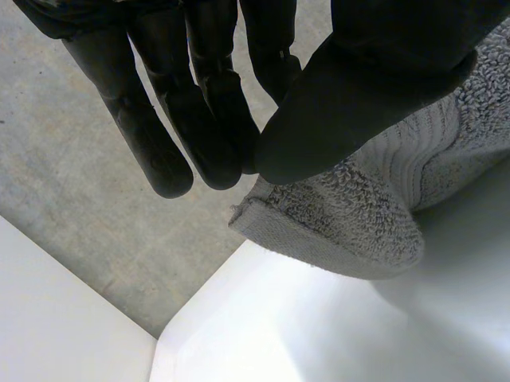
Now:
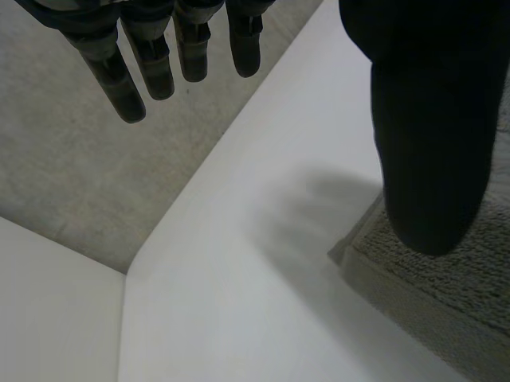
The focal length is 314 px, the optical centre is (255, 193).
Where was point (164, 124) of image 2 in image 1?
[217, 199]
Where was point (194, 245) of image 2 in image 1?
[230, 319]
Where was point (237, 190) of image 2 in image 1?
[278, 271]
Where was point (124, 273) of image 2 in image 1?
[156, 337]
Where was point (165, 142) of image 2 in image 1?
[215, 215]
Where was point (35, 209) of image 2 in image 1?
[92, 262]
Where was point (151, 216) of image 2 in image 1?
[191, 283]
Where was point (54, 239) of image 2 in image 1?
[101, 292]
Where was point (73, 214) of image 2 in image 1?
[122, 271]
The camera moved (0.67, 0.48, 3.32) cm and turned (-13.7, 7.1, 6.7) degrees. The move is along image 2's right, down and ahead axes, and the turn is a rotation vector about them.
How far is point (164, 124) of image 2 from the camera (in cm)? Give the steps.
Match in image 1: (217, 199)
Lens distortion: small
Corrected for the turn = (217, 199) rotated by (13.7, -7.1, -6.7) degrees = (172, 129)
Shift in x = 172 − 164 = 8 px, too small to triangulate
Depth ≈ 57.1 cm
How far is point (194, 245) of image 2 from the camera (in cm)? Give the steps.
Match in image 1: (230, 319)
Lens distortion: small
Corrected for the turn = (230, 319) rotated by (13.7, -7.1, -6.7) degrees = (203, 243)
Shift in x = 203 − 194 = 9 px, too small to triangulate
Depth ≈ 40.8 cm
